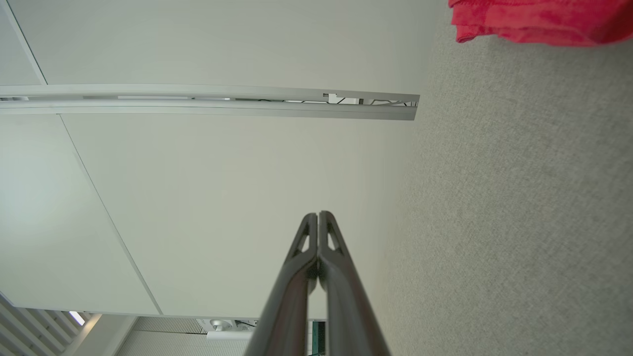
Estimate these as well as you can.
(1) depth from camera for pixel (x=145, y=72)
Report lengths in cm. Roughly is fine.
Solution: 63 cm
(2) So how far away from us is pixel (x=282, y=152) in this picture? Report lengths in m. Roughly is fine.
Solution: 0.74 m
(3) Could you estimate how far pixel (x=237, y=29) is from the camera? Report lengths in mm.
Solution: 573 mm
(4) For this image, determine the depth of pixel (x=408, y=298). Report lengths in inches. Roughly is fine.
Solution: 14 in
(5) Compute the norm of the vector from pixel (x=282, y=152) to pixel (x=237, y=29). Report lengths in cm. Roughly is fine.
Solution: 32 cm
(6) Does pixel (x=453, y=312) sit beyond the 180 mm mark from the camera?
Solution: Yes
